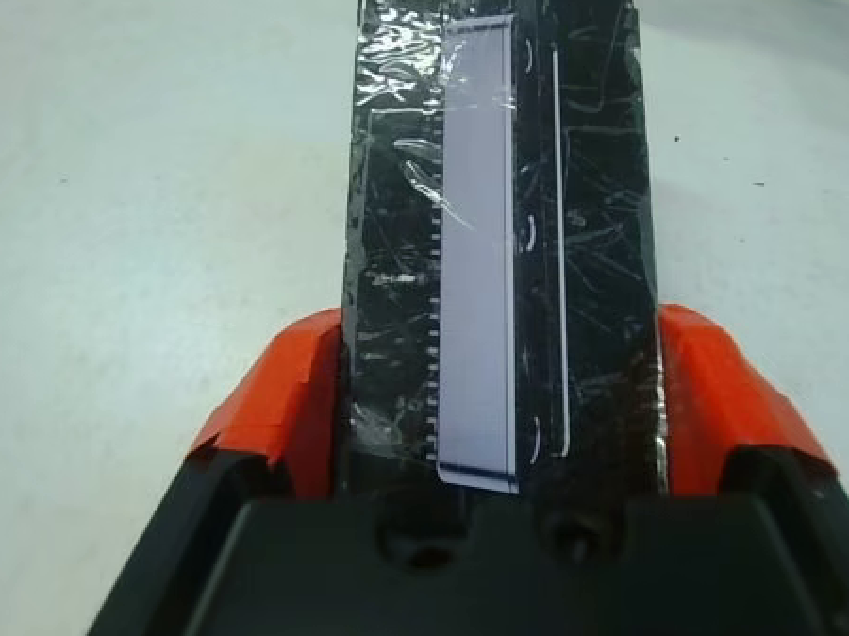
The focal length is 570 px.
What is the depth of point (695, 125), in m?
0.197
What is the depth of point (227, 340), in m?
0.128
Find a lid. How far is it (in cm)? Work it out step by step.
Position in the image: (495, 240)
Endpoints: (348, 230), (649, 241)
Size in the image = √((649 − 348)² + (241 − 230)²) = 301 px
True size ≈ 6.0 cm
Distance = focal length × true size ÷ size in the image = 570 × 6.0 ÷ 301 = 11.4 cm
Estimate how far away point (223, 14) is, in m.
0.188
